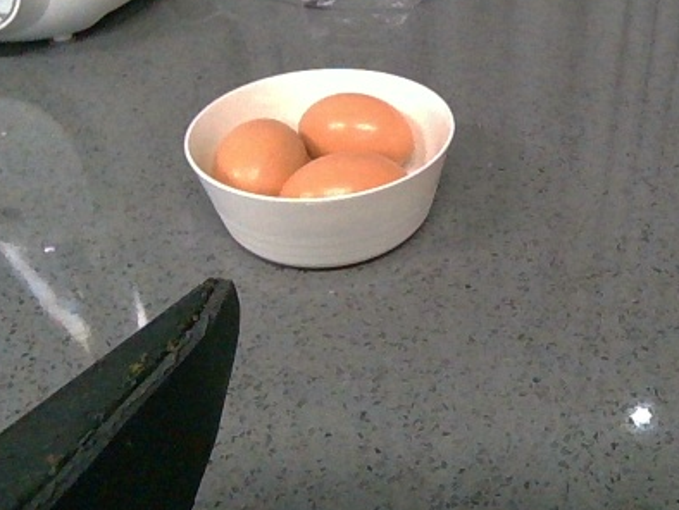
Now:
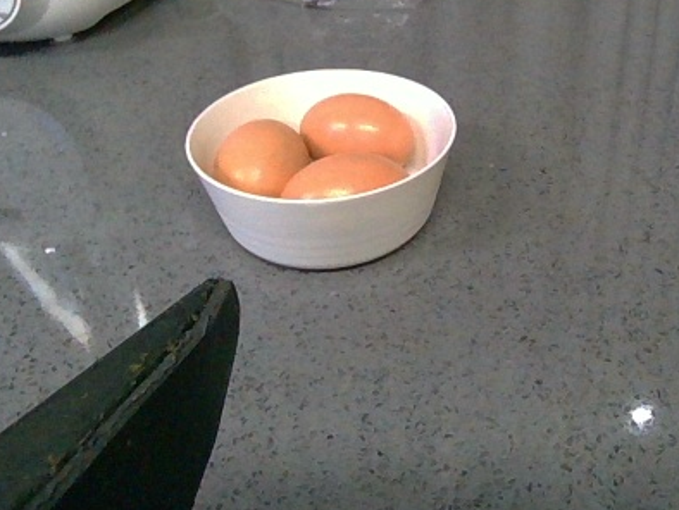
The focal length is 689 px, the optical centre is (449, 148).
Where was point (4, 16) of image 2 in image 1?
[3, 16]
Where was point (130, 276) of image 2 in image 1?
[129, 275]
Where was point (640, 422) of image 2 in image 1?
[637, 420]
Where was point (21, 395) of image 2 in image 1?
[20, 393]
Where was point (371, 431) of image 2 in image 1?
[369, 429]
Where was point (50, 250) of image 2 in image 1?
[50, 249]
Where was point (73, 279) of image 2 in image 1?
[72, 278]
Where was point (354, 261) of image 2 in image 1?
[352, 259]
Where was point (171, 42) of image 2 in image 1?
[170, 42]
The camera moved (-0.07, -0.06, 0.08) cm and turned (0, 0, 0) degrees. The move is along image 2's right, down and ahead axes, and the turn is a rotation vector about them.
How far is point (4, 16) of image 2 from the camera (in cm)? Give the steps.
Match in image 1: (3, 16)
Lens distortion: small
Corrected for the turn = (3, 16) rotated by (0, 0, 0) degrees = (3, 16)
Parallax in x = 3 − 4 = -1 px, too small to triangulate
Depth ≈ 45.8 cm
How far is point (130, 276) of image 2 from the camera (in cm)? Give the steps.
Match in image 1: (129, 275)
Lens distortion: small
Corrected for the turn = (129, 275) rotated by (0, 0, 0) degrees = (129, 275)
Parallax in x = 129 − 130 = -1 px, too small to triangulate
Depth ≈ 29.2 cm
